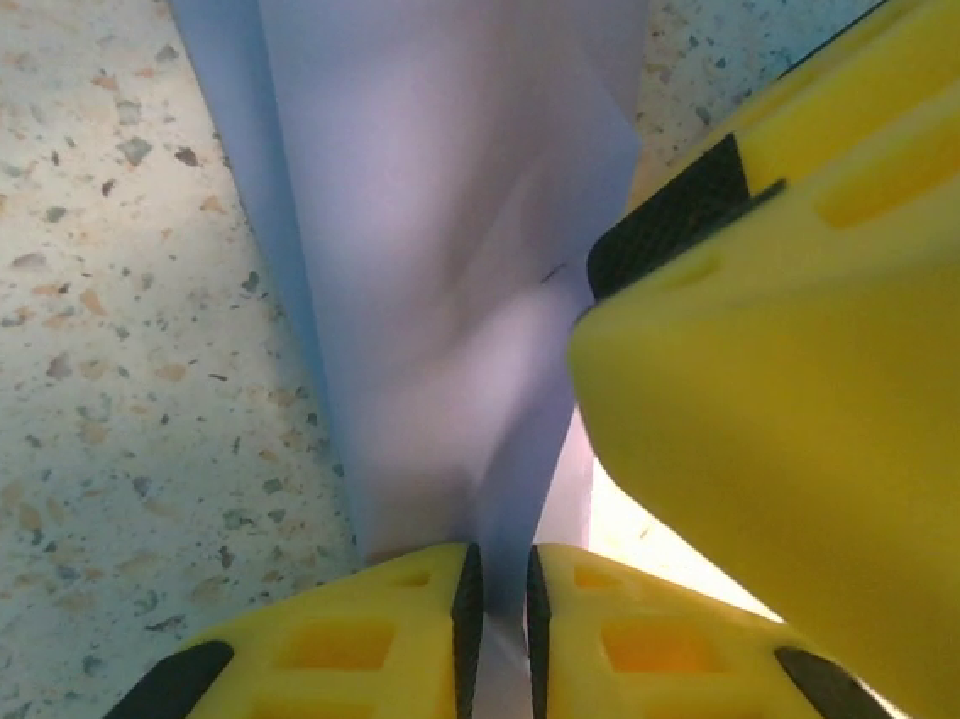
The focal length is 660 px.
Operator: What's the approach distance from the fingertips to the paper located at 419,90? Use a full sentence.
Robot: The fingertips would come level with the paper located at 419,90 after a forward move of 22 mm.
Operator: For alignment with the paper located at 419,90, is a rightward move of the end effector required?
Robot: No
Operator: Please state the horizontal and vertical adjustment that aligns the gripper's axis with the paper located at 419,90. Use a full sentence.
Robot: To center the paper located at 419,90 on the tool axis, the gripper moves 11 mm left and 62 mm up.
